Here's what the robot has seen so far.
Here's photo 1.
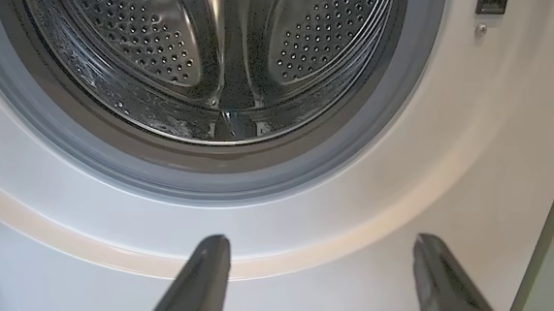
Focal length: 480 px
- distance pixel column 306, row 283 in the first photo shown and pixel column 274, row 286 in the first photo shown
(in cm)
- 3.2 cm.
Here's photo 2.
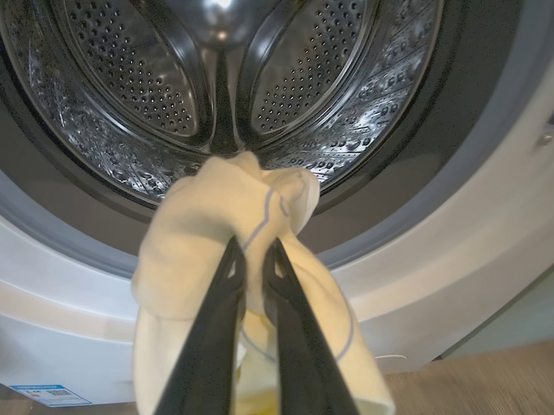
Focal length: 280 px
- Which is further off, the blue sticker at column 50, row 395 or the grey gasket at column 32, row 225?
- The blue sticker.
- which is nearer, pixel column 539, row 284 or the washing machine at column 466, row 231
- The washing machine at column 466, row 231.
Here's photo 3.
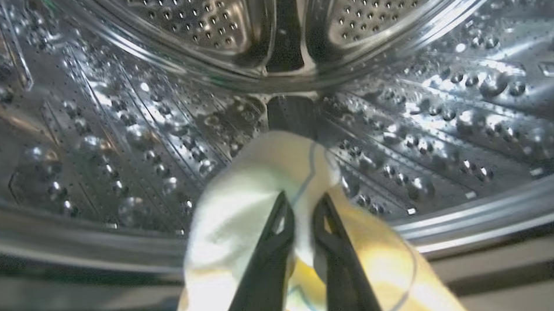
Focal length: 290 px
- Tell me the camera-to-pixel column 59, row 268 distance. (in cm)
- 14.7 cm.
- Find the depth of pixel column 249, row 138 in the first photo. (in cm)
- 44.4 cm.
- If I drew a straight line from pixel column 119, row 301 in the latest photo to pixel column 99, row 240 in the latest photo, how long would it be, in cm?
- 3.5 cm.
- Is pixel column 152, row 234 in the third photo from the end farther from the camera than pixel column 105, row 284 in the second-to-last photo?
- Yes.
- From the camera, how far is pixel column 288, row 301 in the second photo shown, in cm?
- 7.7 cm.
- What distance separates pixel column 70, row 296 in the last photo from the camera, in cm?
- 14.3 cm.
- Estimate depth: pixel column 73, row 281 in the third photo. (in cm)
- 14.7 cm.
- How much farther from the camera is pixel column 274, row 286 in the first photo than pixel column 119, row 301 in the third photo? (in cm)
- 31.2 cm.
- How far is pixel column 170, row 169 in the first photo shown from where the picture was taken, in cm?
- 41.3 cm.
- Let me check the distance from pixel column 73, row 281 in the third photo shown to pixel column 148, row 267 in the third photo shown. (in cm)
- 3.5 cm.
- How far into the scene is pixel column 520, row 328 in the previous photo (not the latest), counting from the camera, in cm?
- 42.3 cm.
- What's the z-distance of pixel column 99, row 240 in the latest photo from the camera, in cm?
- 16.5 cm.
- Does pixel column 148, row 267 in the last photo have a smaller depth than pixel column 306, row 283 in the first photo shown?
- Yes.
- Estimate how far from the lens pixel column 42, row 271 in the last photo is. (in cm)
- 14.1 cm.
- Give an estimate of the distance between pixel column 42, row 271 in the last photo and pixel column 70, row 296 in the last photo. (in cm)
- 1.7 cm.
